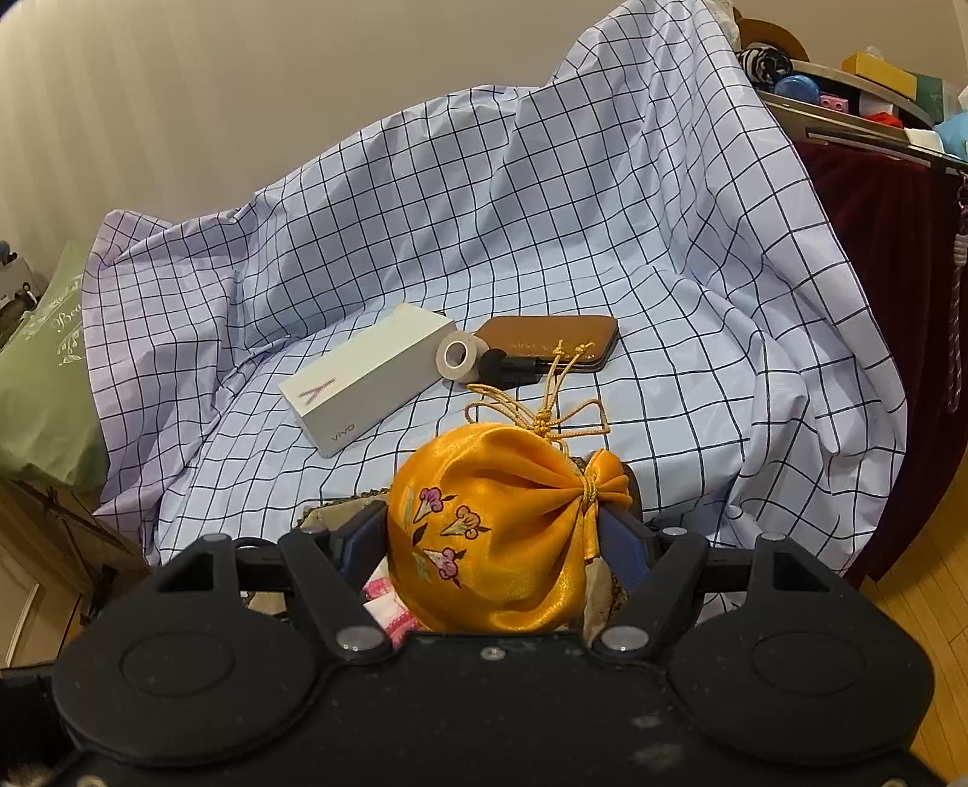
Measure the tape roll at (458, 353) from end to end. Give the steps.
Physical span ≈ 4.6 cm
Endpoints: (451, 380), (469, 333)
Apparent span = √((469 - 451)² + (380 - 333)²) = 50 px
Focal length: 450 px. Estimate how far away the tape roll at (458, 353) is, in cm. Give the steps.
Distance = focal length × physical span / apparent span = 450 × 4.6 / 50 = 41.4 cm
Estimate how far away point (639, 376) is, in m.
0.356
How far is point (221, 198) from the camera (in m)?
0.573
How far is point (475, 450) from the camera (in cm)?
12.4
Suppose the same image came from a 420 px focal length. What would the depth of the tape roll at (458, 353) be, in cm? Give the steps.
Distance = focal length × physical span / apparent span = 420 × 4.6 / 50 = 38.6 cm
